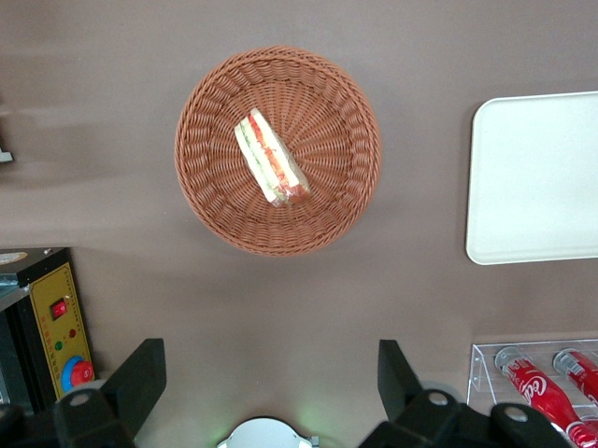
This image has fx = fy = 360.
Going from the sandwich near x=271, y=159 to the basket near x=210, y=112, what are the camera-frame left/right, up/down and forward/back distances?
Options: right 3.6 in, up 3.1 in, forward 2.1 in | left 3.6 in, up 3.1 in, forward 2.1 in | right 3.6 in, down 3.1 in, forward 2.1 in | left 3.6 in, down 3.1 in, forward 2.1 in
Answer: left 3.6 in, up 3.1 in, forward 2.1 in
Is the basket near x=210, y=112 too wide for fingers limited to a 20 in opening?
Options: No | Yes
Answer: No
